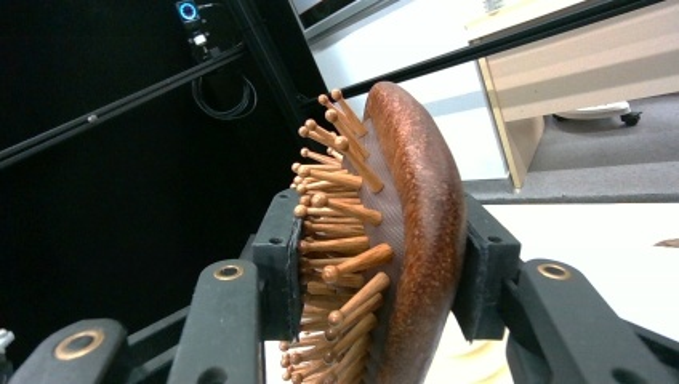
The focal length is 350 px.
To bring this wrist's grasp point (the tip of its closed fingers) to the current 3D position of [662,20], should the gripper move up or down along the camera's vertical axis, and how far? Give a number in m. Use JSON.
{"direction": "up", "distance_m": 0.494}

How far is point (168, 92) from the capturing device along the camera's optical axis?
49.98 inches

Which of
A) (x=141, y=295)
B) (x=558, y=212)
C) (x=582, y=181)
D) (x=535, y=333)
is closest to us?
(x=535, y=333)

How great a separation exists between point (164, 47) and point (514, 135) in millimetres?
1455

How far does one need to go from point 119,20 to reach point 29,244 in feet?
2.590

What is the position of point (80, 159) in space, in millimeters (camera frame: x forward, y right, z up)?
(1124, -839, 105)

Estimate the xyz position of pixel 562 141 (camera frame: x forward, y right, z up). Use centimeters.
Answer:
(168.0, 109.0, 24.3)

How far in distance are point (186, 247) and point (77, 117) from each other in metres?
0.583

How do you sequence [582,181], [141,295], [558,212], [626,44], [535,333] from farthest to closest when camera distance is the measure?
[582,181]
[141,295]
[626,44]
[558,212]
[535,333]

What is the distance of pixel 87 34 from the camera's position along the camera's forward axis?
1136 mm

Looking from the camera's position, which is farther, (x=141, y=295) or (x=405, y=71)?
(x=141, y=295)

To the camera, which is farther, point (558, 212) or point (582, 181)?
point (582, 181)

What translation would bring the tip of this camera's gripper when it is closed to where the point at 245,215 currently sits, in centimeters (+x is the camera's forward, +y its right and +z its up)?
(145.0, -42.5, -10.0)

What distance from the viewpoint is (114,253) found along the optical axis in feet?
3.950

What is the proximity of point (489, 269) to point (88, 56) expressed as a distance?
4.739ft

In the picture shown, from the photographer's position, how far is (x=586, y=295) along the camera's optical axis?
6.3 centimetres

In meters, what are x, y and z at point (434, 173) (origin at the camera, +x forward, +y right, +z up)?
(0.070, 0.019, 0.004)

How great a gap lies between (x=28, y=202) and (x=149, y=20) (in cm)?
73.6

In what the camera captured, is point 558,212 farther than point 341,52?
No

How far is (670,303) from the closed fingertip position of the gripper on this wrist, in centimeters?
32.1

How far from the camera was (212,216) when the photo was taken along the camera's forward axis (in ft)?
4.772

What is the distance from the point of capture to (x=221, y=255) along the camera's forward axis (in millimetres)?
1493

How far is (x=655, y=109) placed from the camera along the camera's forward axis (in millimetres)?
1563

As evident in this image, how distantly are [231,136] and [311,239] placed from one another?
150.4 centimetres

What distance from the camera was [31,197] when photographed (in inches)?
41.14

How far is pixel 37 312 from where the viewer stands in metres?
1.076

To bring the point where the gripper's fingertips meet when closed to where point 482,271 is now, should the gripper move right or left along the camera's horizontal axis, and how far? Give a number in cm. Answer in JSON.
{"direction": "right", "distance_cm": 2.3}
